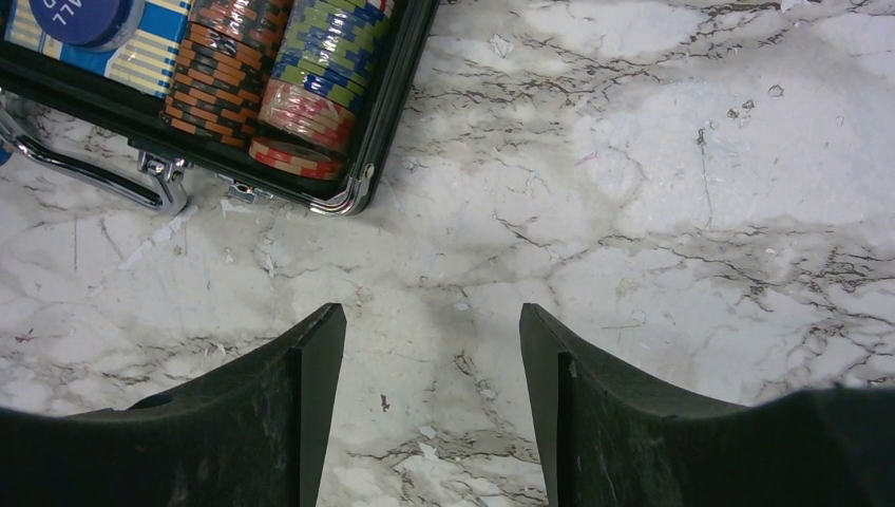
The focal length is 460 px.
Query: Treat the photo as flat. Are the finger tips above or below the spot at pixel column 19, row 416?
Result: Above
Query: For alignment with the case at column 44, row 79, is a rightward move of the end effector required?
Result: No
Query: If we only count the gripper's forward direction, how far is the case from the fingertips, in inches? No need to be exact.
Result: 4
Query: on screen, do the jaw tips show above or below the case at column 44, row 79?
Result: Below
